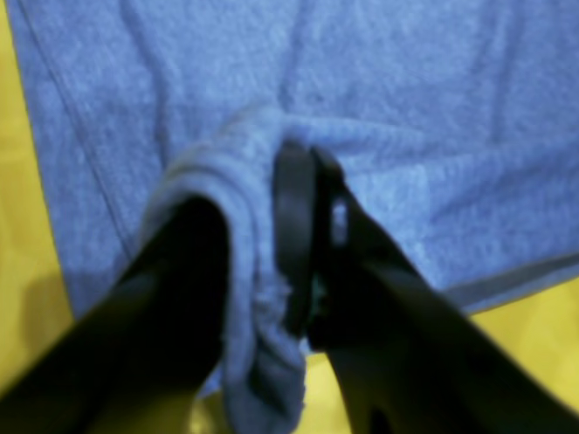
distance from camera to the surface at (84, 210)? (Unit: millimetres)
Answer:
213 mm
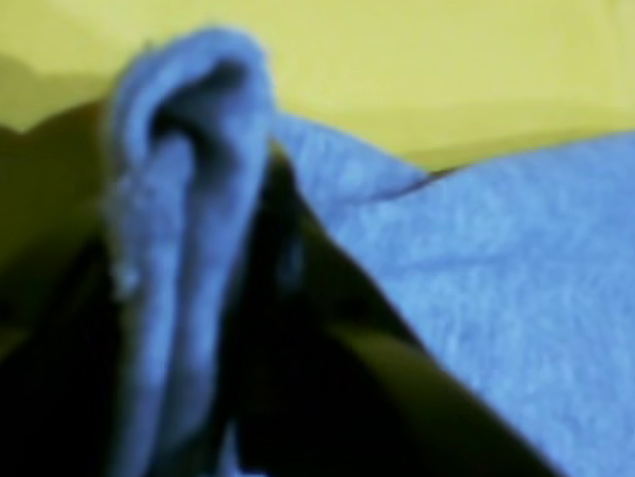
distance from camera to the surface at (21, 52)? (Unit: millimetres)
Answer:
138 mm
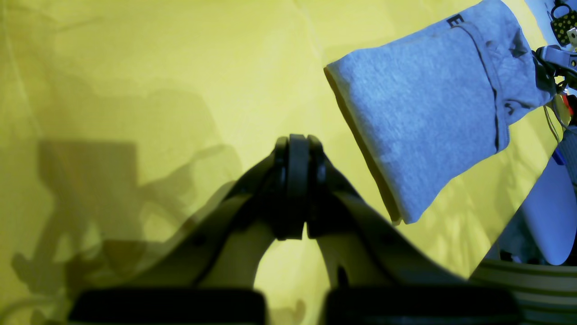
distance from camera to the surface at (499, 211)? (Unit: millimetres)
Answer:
325 mm
